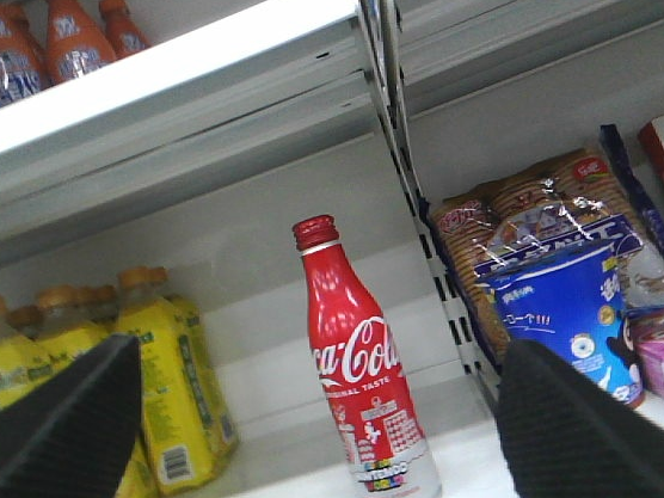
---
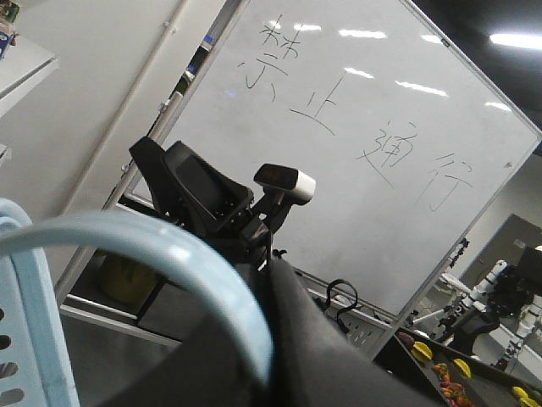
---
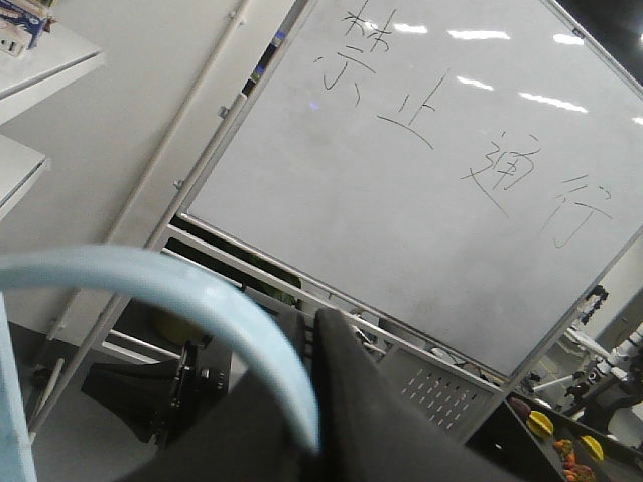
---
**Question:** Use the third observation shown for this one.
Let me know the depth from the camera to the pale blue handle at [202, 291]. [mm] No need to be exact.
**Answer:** The camera sees the pale blue handle at [202, 291] at a depth of 73 mm.

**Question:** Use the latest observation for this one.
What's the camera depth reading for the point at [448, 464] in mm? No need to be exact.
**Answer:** In camera coordinates, the point at [448, 464] has a depth of 63 mm.

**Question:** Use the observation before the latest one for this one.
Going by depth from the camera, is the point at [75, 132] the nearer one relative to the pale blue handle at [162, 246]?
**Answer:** nope

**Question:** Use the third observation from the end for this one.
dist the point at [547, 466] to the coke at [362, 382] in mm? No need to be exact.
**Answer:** The coke at [362, 382] lies at a distance from the point at [547, 466] of about 269 mm.

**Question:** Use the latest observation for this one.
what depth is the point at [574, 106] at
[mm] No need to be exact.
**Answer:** The point at [574, 106] appears at a camera distance of 1096 mm.

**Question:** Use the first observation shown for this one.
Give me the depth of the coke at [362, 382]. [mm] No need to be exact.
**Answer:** Along the camera's viewing axis, the coke at [362, 382] is 366 mm out.

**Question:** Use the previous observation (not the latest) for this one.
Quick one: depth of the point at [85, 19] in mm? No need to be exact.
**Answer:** From where the picture was taken, the point at [85, 19] is about 1081 mm away.

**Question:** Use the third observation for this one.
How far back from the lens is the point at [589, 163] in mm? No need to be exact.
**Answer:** The scene depth at the point at [589, 163] is 1162 mm.

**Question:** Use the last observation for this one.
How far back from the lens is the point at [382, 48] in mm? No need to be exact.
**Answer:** From where the picture was taken, the point at [382, 48] is about 961 mm away.

